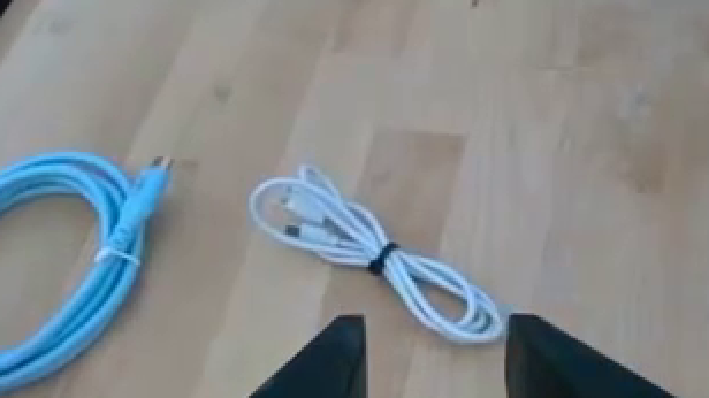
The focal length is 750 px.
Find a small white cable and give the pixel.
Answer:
[376,256]

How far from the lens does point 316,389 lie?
8.0 centimetres

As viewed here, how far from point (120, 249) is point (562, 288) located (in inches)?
8.15

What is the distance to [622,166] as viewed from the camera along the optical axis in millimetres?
341

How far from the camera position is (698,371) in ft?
0.94

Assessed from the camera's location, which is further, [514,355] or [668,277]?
[668,277]

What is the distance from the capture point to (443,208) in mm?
353

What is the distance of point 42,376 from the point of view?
0.35 meters

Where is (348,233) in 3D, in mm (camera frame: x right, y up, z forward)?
(-2, -16, 340)

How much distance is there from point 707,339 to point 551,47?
171 mm

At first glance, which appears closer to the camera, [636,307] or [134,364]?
[636,307]

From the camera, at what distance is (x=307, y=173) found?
0.36 metres

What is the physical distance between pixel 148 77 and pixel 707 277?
0.33 metres

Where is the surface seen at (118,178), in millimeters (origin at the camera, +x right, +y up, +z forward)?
(-125, 11, 397)

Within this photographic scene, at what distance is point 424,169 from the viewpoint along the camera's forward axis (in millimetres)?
368

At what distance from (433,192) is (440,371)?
0.295ft

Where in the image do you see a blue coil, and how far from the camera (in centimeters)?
(12,286), 39.3 centimeters

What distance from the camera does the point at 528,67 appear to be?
0.39 metres

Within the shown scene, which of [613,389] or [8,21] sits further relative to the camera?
[8,21]
